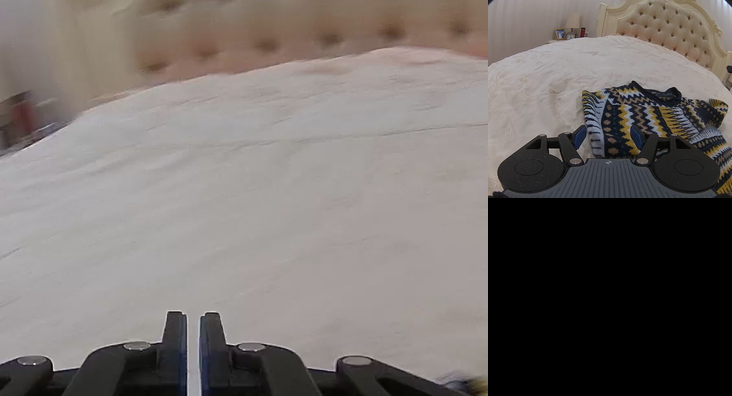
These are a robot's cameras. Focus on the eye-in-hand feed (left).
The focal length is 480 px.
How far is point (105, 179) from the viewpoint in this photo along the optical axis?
808 millimetres

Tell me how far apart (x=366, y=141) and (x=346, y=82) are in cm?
16.9

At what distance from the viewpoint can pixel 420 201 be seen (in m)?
0.567

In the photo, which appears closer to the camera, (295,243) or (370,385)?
(370,385)

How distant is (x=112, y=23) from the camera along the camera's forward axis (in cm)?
124.0

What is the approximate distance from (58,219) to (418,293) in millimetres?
536

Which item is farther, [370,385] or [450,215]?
[450,215]

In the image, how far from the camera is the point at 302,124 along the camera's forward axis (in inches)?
31.38

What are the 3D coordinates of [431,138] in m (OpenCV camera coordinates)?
(0.279, -0.090, 0.677)

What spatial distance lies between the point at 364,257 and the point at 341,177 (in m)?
0.191

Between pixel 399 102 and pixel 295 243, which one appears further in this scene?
pixel 399 102

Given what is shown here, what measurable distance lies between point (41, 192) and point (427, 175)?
641 millimetres

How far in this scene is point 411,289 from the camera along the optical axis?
437 millimetres

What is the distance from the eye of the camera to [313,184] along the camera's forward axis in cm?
66.5

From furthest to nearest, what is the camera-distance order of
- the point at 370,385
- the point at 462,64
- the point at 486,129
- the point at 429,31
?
the point at 429,31 → the point at 462,64 → the point at 486,129 → the point at 370,385

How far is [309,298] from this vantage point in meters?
0.453

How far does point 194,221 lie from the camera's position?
63.5cm

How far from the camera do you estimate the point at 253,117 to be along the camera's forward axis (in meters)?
0.842

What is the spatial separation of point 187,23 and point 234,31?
0.125 meters

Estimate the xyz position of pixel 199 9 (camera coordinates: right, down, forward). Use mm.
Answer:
(-101, -465, 1125)

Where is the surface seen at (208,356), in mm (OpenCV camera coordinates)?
(-7, 34, 100)

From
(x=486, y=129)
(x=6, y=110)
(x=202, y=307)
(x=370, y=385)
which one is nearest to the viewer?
(x=370, y=385)

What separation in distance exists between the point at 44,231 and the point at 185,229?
230mm
